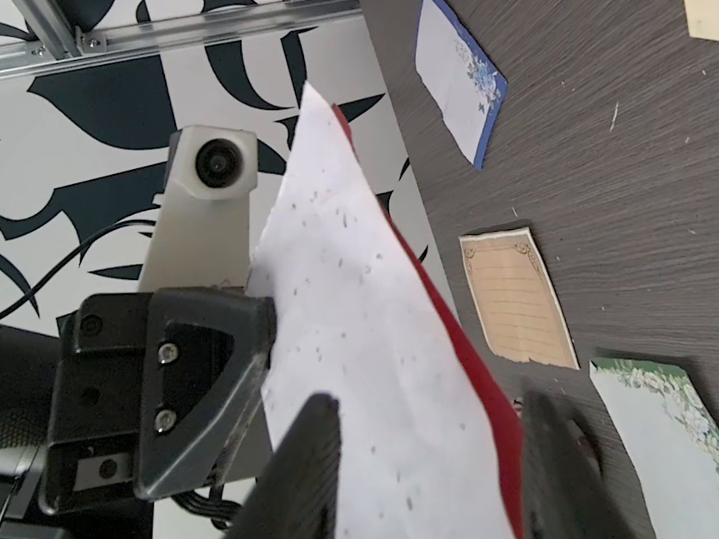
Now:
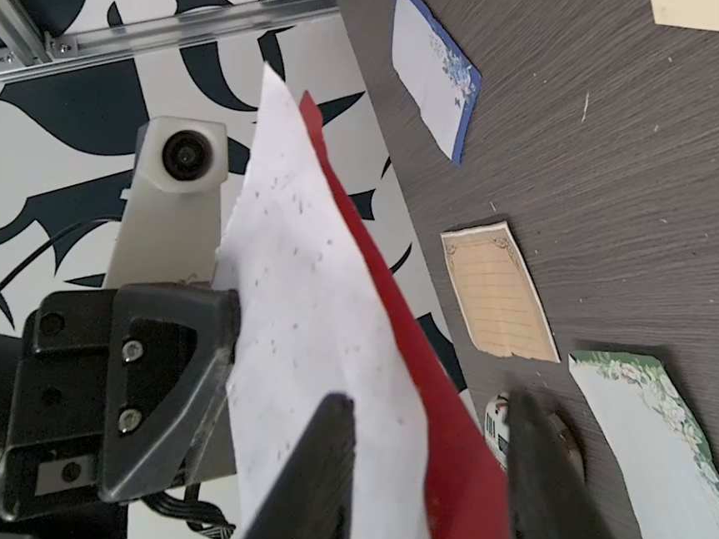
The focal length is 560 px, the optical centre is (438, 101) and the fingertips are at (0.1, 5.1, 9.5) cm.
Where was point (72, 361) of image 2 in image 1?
[110, 362]
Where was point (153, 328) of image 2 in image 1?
[189, 332]
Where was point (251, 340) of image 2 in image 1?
[290, 347]
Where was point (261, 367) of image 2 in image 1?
[303, 373]
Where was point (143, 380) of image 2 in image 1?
[178, 382]
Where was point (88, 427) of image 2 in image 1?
[125, 426]
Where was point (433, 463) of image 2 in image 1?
[501, 466]
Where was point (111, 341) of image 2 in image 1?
[147, 344]
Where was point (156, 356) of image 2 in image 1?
[191, 359]
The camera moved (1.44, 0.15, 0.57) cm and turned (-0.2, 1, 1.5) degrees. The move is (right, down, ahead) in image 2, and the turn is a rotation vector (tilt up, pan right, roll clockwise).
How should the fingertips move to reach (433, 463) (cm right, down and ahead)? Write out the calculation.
Same point in image 1: (501, 466)
Lens distortion: small
Without the rotation = (501, 466) rotated by (0.2, -1, -1.5) degrees = (500, 461)
Shift in x = 500 − 433 = 67 px
Pixels from centre = 500 − 438 = 62 px
Depth = (focal length × move right − pixels from centre × move ahead) / shift = (560 × 1.44 − 62 × 0.57) / 67 = (806.4 − 35.34) / 67 = 771.06 / 67 = 11.5 cm
Right of the camera ≈ -0.1 cm
Down from the camera ≈ 6.9 cm
Offset = (right, down, depth) − fingertips = (-0.1, 6.9, 11.5) − (0.1, 5.1, 9.5) = (-0.2, 1.8, 2.0) cm
Between the fingers? no
